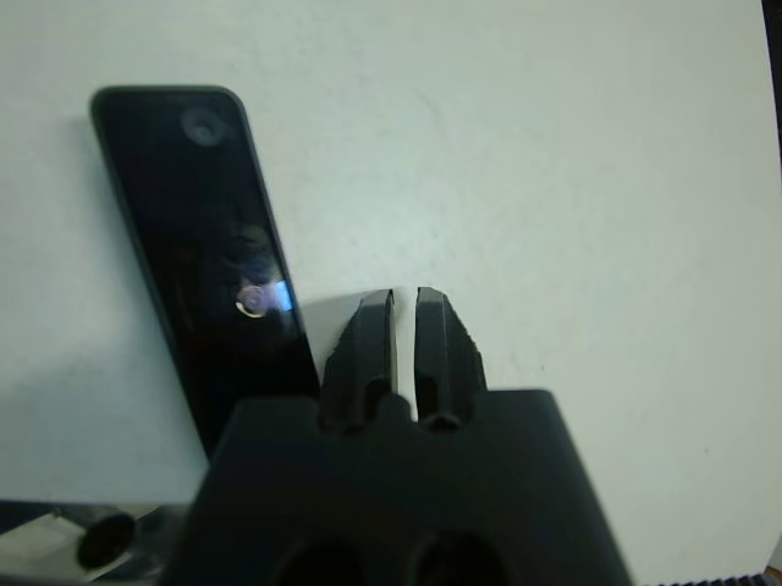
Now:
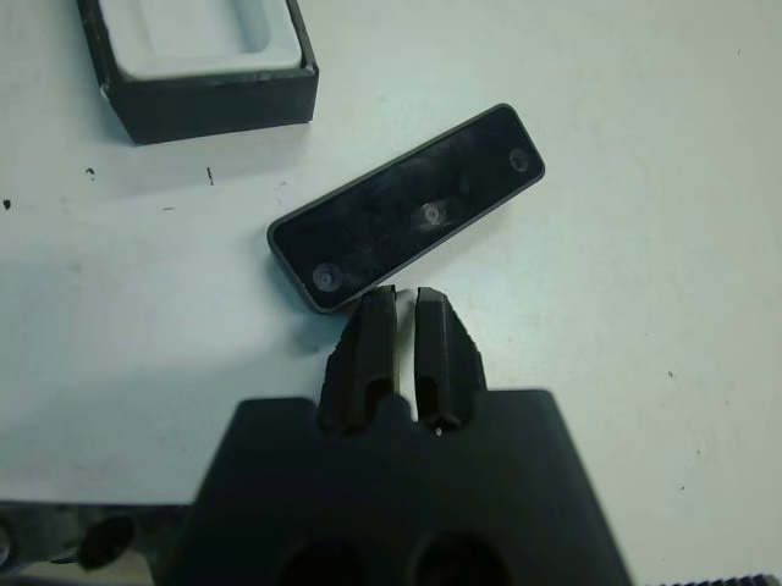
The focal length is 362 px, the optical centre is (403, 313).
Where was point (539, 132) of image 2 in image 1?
[260, 73]
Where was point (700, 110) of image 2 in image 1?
[506, 22]
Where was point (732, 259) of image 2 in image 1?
[544, 212]
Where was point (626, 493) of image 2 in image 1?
hidden
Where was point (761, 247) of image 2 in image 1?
[578, 191]
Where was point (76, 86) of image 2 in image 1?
out of view
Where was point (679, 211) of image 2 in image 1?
[480, 166]
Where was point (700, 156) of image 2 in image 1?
[506, 88]
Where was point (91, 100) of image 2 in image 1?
out of view
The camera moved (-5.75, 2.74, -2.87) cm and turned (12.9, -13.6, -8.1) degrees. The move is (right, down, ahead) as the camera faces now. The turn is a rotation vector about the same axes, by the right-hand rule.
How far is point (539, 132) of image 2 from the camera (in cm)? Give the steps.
Same point in image 1: (260, 73)
Lens distortion: small
With the camera's turn undone = (260, 73) rotated by (-12.9, 13.6, 8.1) degrees = (386, 176)
Disparity in x = 386 − 539 = -153 px
Pixels from centre = 386 − 403 = -17 px
Depth = (focal length × move right − pixels from centre × move ahead) / disparity = (362 × (-5.75) − (-17) × (-2.87)) / (-153) = (-2081.5 − 48.79) / (-153) = -2130.29 / (-153) = 13.9 cm
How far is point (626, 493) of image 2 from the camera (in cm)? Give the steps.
Same point in image 1: hidden, so can't triangulate
Estimated depth ≈ 14.1 cm
